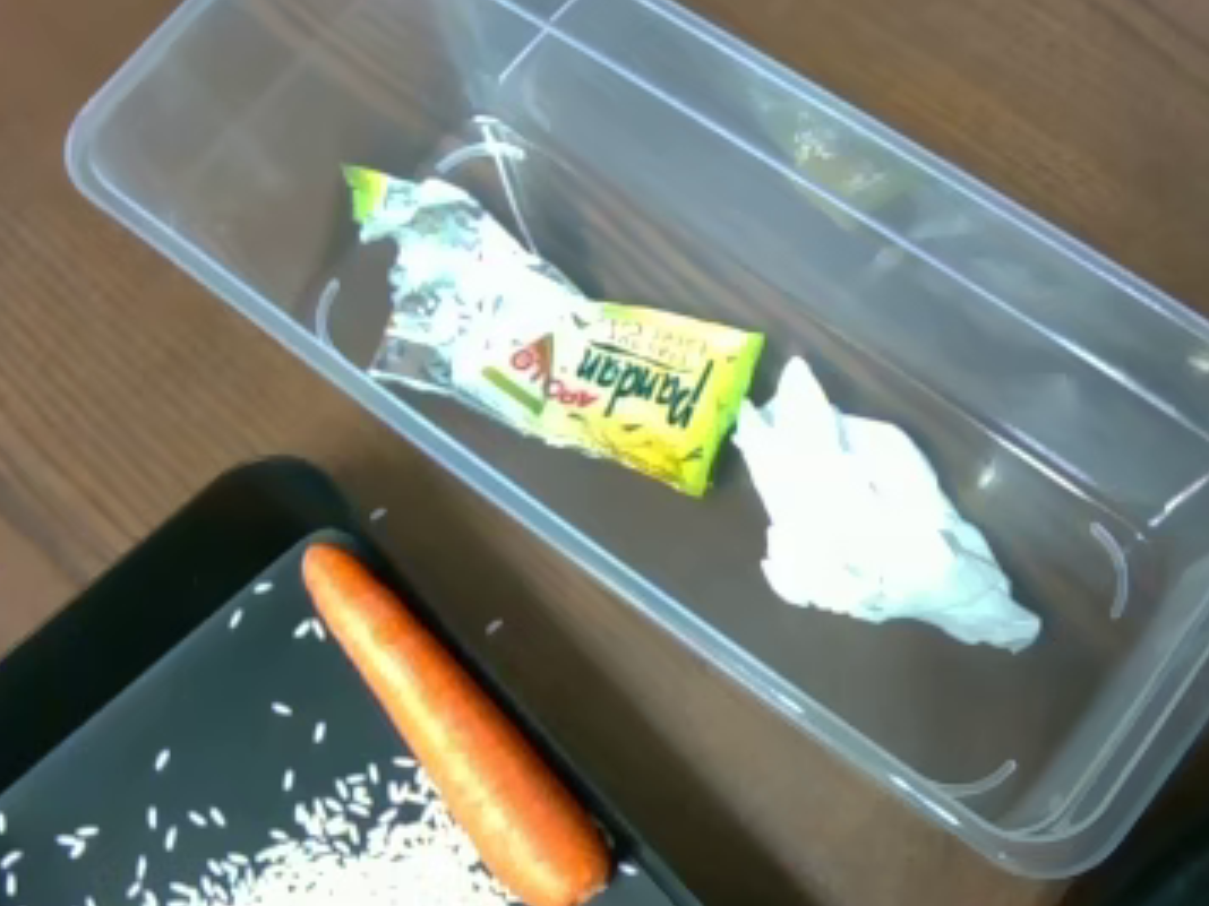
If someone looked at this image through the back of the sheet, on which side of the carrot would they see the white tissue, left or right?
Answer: left
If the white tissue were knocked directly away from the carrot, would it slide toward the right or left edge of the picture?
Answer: right
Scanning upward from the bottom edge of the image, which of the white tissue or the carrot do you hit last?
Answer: the white tissue
